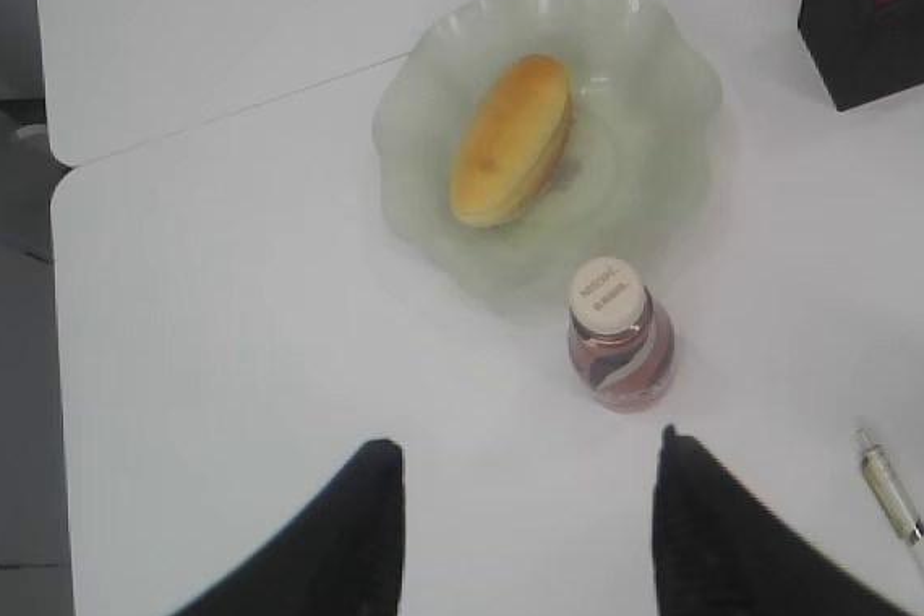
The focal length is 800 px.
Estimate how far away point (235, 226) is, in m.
0.580
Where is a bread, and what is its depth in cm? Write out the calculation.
Position in the image: (514, 141)
Opposite edges: (474, 226), (553, 59)
Size in the image = sqrt((553 - 474)^2 + (226 - 59)^2) = 185 px
Physical size ≈ 11.7 cm
Depth = focal length * physical size / size in the image = 800 * 11.7 / 185 = 50.6 cm
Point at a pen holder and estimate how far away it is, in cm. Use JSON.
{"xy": [874, 51], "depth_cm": 45.5}
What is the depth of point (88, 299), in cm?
58.7
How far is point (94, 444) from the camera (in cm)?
55.2
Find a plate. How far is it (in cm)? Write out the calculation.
Position in the image: (644, 88)
Opposite edges: (414, 47), (678, 223)
Size in the image = sqrt((678 - 414)^2 + (223 - 47)^2) = 317 px
Physical size ≈ 20.9 cm
Depth = focal length * physical size / size in the image = 800 * 20.9 / 317 = 52.7 cm
